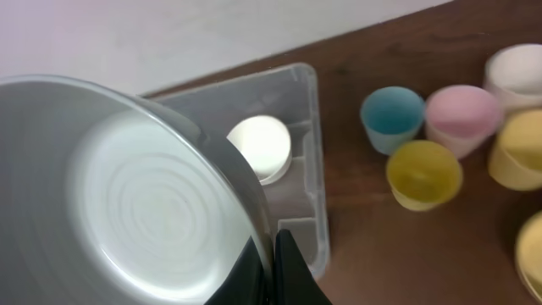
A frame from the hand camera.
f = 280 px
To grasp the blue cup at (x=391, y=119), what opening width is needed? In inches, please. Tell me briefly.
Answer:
Maybe 3.1 inches.
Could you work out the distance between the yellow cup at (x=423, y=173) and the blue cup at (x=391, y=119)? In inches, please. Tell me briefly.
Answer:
Approximately 3.3 inches.
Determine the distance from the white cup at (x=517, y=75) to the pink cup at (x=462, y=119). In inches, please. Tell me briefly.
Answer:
Looks like 3.2 inches.
